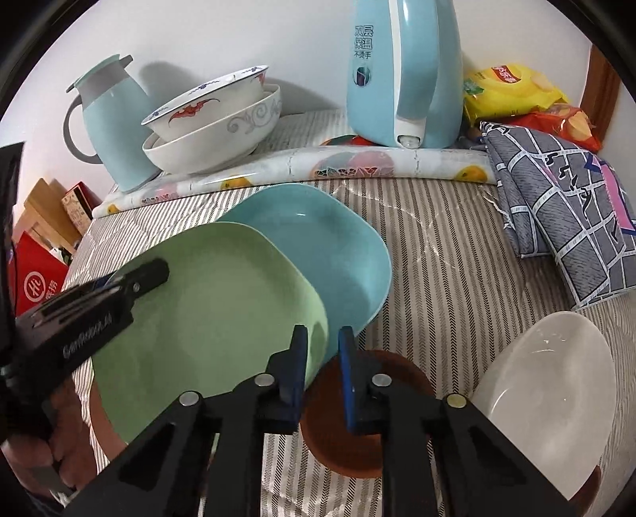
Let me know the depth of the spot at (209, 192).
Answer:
Around 25.4 cm.
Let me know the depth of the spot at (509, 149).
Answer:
Around 14.9 cm.
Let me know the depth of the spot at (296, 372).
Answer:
Around 8.3 cm.
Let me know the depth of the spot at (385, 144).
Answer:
Around 23.8 cm.
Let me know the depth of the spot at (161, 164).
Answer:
Around 22.3 cm.
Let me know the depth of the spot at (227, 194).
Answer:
Around 25.0 cm.
